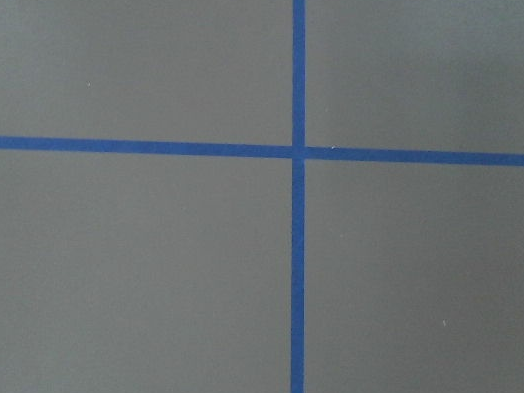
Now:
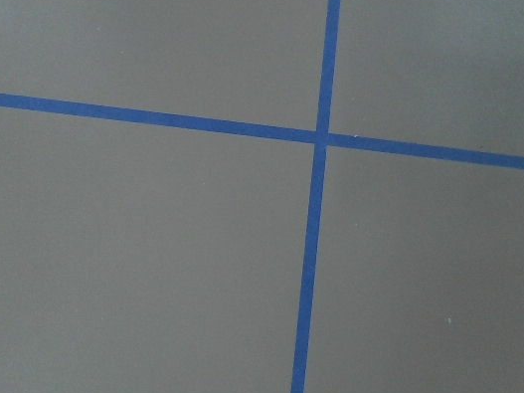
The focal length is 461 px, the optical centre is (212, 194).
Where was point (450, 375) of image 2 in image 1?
[451, 382]
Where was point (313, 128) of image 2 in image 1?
[289, 144]
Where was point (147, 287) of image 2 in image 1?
[135, 319]
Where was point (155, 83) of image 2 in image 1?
[126, 112]
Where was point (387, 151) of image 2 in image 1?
[366, 161]
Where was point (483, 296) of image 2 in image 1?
[477, 299]
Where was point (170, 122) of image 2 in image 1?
[144, 151]
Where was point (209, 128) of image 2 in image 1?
[184, 153]
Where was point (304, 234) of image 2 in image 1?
[290, 252]
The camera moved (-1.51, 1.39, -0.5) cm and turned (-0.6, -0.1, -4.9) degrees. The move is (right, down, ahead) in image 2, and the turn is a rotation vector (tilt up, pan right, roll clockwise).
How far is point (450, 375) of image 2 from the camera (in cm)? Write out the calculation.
In image 1: (451, 382)
Lens distortion: small
With the camera's turn undone = (451, 382) rotated by (0.6, 0.1, 4.9) degrees = (434, 396)
Parallax in y = 396 − 375 = 21 px
Pixels from centre = 396 − 194 = 202 px
Depth = (focal length × move down − pixels from centre × move ahead) / parallax = (461 × 1.39 − 202 × (-0.5)) / 21 = (640.79 − (-101)) / 21 = 741.79 / 21 = 35.3 cm
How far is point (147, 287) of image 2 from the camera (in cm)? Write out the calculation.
In image 1: (135, 319)
Lens distortion: small
With the camera's turn undone = (135, 319) rotated by (0.6, 0.1, 4.9) degrees = (126, 307)
Parallax in x = 126 − 147 = -21 px
Pixels from centre = 126 − 212 = -86 px
Depth = (focal length × move right − pixels from centre × move ahead) / parallax = (461 × (-1.51) − (-86) × (-0.5)) / (-21) = (-696.11 − 43) / (-21) = -739.11 / (-21) = 35.2 cm
